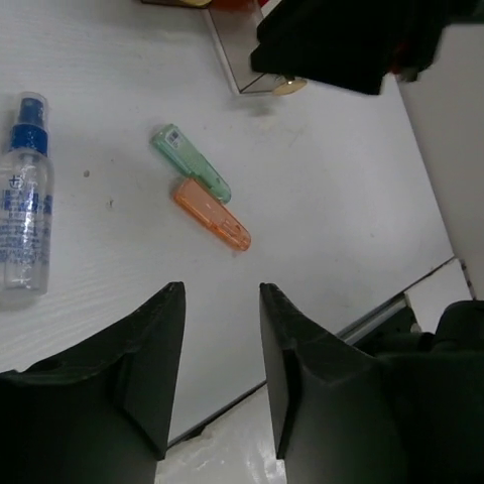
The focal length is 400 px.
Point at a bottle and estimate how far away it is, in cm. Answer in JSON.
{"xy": [20, 217], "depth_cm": 23.4}
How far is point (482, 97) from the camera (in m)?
0.587
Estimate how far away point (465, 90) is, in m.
0.601
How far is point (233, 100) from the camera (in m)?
0.406
